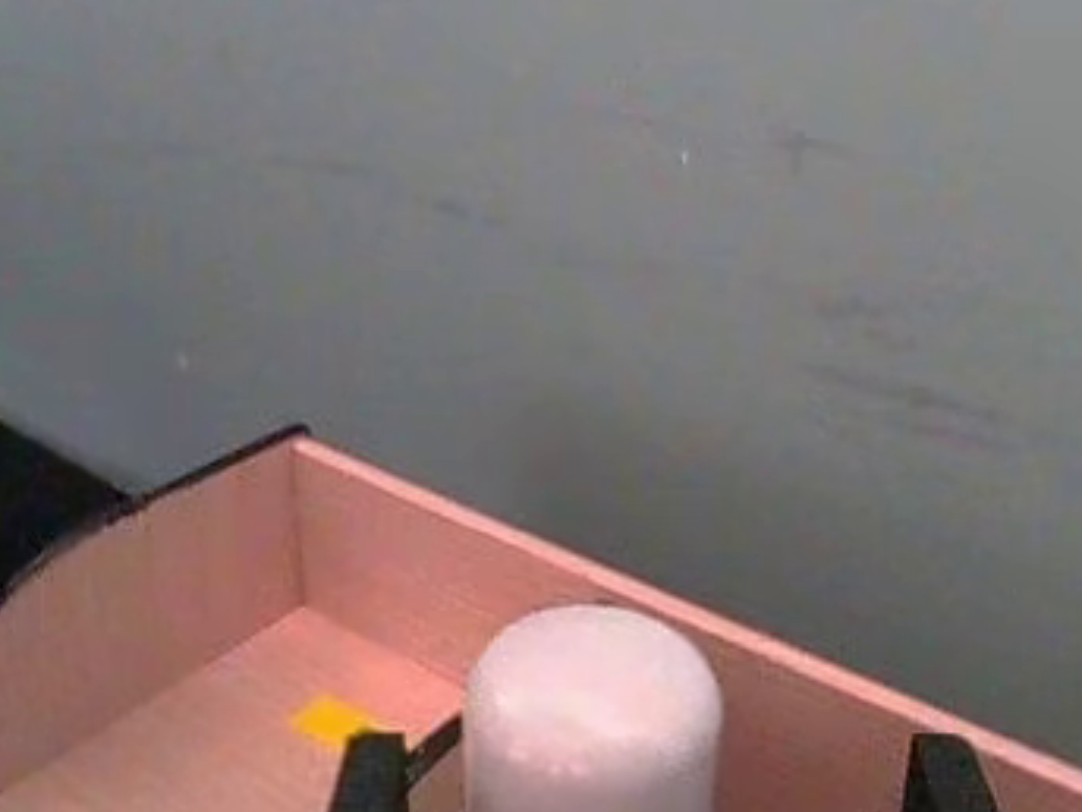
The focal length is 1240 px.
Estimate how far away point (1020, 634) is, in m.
0.32
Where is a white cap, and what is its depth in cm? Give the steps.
Pixel: (589, 719)
Edge pixels: (467, 753), (715, 753)
Span in the image = 715 - 467 = 248 px
True span: about 3.3 cm
Distance = focal length * true span / span in the image = 1240 * 3.3 / 248 = 16.5 cm
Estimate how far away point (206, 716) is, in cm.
31.6
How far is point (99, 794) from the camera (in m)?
0.29
